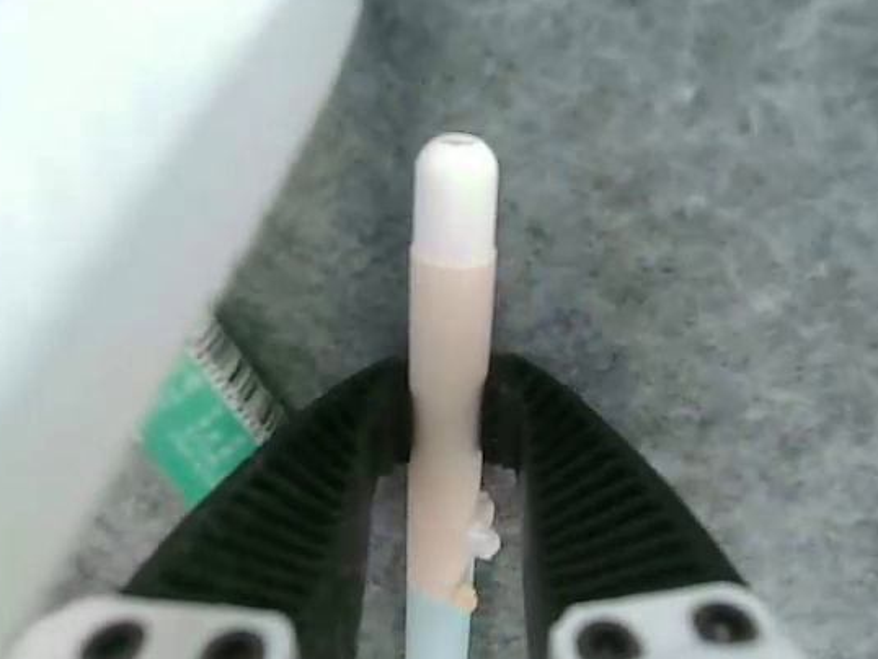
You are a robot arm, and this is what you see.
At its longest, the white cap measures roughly 0.7 in.
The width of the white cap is 0.4 in.
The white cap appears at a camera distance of 4.0 in.
